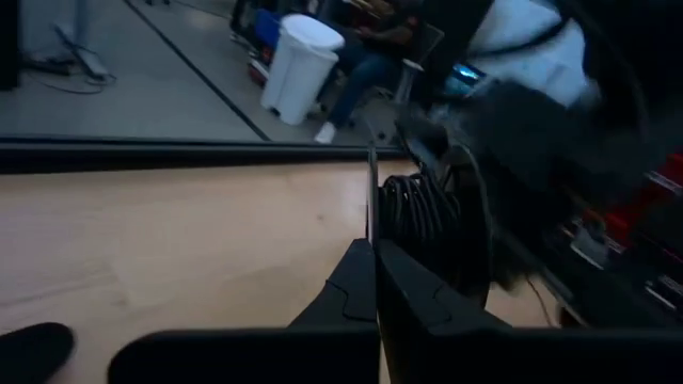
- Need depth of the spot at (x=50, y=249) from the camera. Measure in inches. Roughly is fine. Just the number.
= 8
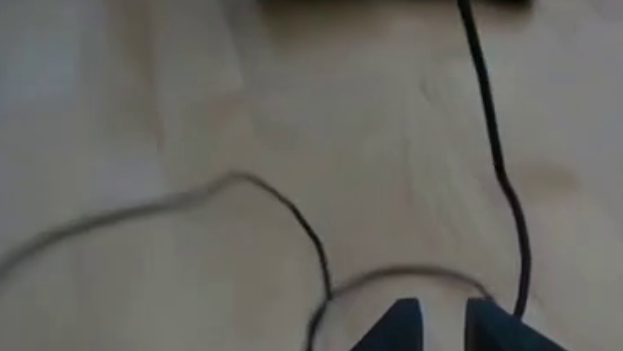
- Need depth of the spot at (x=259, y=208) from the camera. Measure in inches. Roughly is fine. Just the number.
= 10
